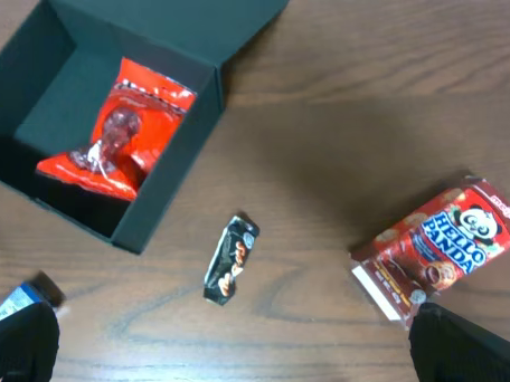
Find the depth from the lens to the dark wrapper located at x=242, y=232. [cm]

34.7cm

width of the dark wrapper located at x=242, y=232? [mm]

29mm

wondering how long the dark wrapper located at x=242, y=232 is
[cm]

8.1cm

